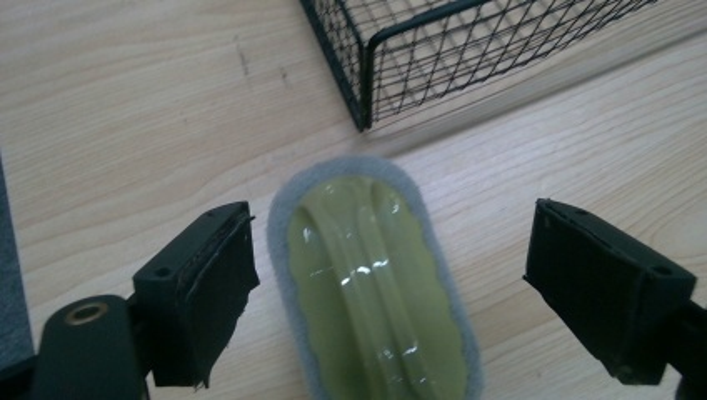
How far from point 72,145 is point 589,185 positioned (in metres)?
0.294

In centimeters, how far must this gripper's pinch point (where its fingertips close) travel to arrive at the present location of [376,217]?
4.1

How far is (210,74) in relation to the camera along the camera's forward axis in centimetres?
21.9

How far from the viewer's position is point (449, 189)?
0.198m

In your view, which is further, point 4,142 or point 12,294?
point 4,142

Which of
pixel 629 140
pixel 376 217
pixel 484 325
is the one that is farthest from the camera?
pixel 629 140

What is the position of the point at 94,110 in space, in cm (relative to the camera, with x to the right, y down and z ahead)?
(-15.6, -5.4, 21.5)

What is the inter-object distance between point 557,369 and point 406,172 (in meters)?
0.123

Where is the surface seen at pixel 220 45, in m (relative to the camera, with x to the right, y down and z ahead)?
(-0.082, -0.096, 0.223)

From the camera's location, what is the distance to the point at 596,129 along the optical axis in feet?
0.669

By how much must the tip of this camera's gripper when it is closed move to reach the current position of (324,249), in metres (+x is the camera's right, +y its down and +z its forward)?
(-0.022, 0.013, 0.039)

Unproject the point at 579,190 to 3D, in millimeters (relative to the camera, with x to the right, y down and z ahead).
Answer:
(123, -5, 196)

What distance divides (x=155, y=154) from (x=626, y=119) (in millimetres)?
270

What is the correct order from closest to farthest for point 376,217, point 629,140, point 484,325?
point 376,217 < point 484,325 < point 629,140

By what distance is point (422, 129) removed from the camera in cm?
20.7

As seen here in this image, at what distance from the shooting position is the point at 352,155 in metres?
0.204

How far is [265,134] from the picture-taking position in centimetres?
20.8

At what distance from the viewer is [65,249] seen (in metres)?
0.195

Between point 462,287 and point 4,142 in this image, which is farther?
point 4,142

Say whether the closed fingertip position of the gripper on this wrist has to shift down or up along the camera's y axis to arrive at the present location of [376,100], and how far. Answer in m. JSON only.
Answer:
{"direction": "up", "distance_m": 0.065}

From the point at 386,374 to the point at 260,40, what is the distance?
0.652 ft

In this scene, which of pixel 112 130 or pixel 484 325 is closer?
pixel 484 325

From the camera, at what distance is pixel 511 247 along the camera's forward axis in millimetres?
190

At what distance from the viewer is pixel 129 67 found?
8.72 inches

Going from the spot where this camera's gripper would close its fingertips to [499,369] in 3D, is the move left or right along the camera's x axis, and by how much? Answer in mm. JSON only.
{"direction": "right", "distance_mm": 61}

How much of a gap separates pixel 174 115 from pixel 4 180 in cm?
10.2

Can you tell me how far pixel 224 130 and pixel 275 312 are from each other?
107 millimetres
